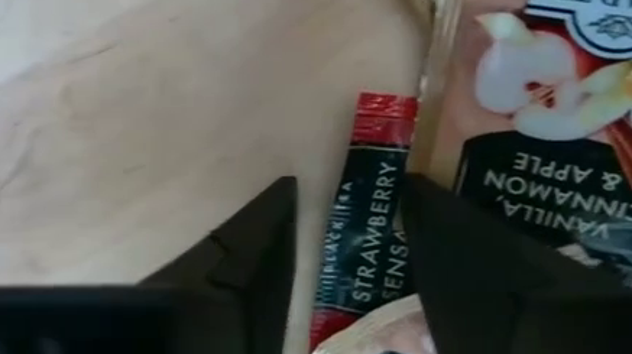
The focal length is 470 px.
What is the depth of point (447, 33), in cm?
9.0
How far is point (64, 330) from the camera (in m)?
0.04
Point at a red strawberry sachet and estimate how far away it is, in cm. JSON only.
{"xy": [379, 165], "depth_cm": 9.8}
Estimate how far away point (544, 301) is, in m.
0.05
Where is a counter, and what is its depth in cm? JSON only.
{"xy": [62, 70], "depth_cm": 10.1}
